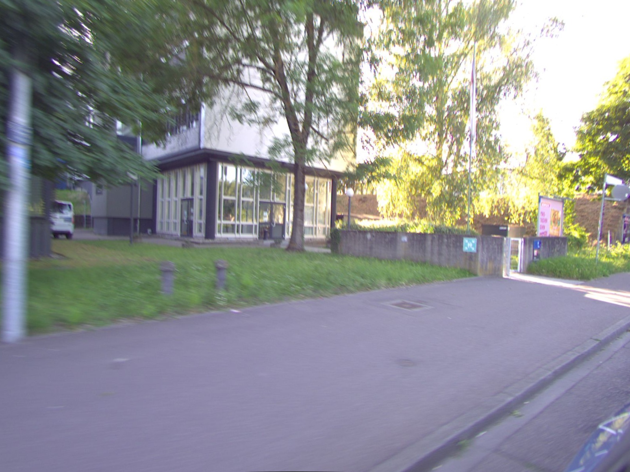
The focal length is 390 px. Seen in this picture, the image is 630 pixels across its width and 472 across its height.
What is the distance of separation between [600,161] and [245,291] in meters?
25.0

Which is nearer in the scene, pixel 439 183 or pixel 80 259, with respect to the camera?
pixel 80 259

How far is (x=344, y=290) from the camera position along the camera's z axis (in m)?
8.08

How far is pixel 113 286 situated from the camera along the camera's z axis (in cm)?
615

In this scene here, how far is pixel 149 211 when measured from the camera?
27.3 meters

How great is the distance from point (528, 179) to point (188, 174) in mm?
23165

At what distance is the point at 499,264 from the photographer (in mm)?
12952

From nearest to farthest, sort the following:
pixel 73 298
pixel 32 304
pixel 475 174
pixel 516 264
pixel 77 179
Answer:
pixel 32 304
pixel 73 298
pixel 77 179
pixel 516 264
pixel 475 174

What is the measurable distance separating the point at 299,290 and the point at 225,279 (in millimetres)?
1473

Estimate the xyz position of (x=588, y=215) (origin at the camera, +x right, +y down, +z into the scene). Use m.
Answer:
(25.36, -1.83, 37.63)

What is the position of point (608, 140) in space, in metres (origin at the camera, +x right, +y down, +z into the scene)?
(16.56, -5.23, 22.93)

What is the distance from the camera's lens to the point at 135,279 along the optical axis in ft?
21.4

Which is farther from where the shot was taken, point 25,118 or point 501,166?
point 501,166

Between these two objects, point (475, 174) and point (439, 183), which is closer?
point (439, 183)

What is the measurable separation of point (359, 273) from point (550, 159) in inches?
848

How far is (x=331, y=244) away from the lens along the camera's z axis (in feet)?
54.3

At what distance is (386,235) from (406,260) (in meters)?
1.78

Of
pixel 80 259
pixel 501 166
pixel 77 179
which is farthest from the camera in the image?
pixel 501 166

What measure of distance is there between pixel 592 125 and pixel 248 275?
24458 millimetres

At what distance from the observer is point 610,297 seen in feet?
29.6

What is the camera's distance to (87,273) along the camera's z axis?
6.85 metres

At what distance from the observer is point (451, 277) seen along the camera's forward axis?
1080cm

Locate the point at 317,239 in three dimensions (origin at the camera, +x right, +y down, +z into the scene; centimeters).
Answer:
(13, 23, 2595)
